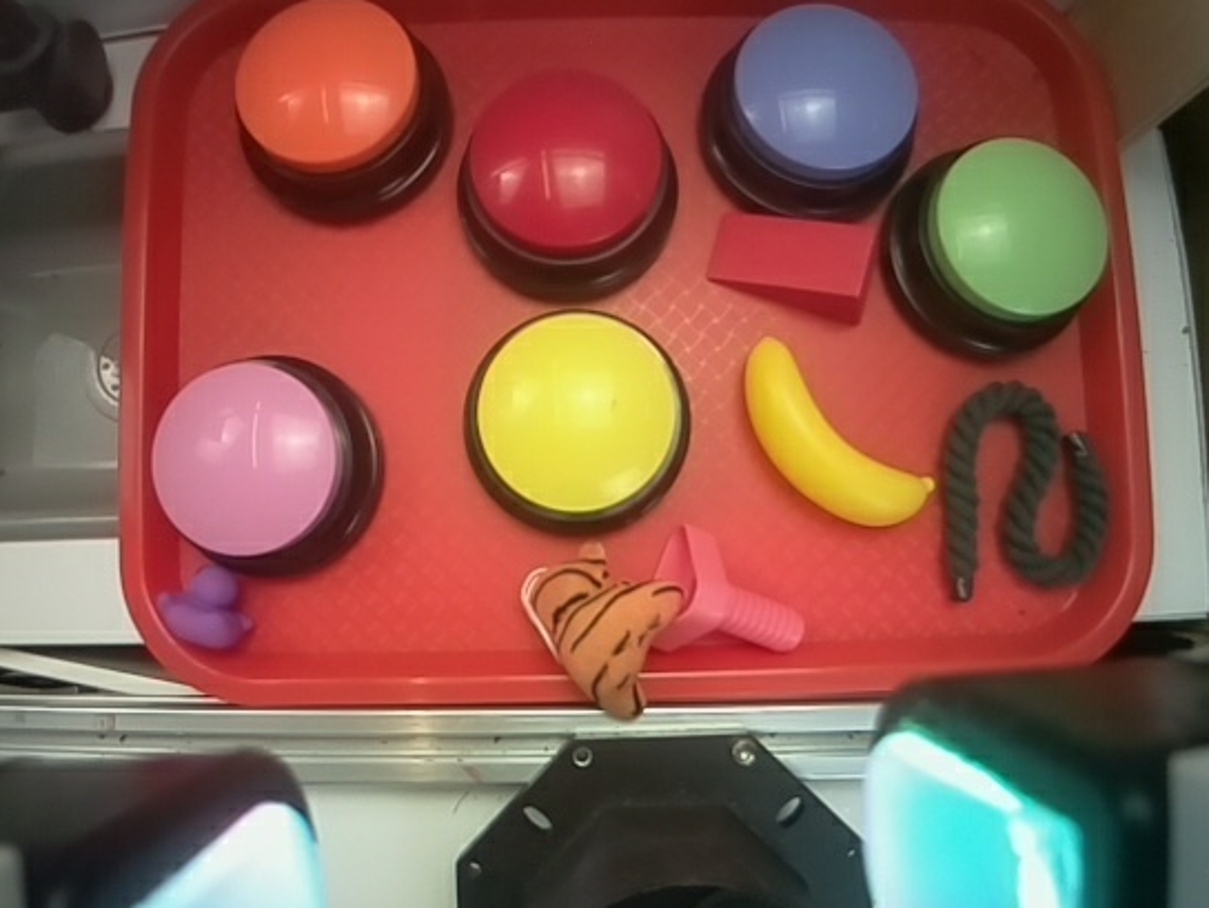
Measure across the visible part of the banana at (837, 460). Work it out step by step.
Real size ≈ 8.1 cm
Endpoints: (744, 375), (903, 520)
Size in pixels = √((903 - 744)² + (520 - 375)²) = 215 px
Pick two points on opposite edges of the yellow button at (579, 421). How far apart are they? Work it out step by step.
Real size ≈ 7.9 cm
Endpoints: (469, 421), (688, 421)
Size in pixels = 688 - 469 = 219 px
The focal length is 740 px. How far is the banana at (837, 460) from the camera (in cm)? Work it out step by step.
Distance = focal length × real size / size in pixels = 740 × 8.1 / 215 = 27.9 cm
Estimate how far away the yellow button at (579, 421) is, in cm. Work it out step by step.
Distance = focal length × real size / size in pixels = 740 × 7.9 / 219 = 26.7 cm
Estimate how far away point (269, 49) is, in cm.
25.6
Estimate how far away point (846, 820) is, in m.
0.282
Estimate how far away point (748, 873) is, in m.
0.216
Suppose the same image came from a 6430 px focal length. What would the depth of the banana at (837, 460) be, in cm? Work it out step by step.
Distance = focal length × real size / size in pixels = 6430 × 8.1 / 215 = 242.2 cm
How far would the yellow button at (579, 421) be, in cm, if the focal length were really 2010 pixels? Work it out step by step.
Distance = focal length × real size / size in pixels = 2010 × 7.9 / 219 = 72.5 cm
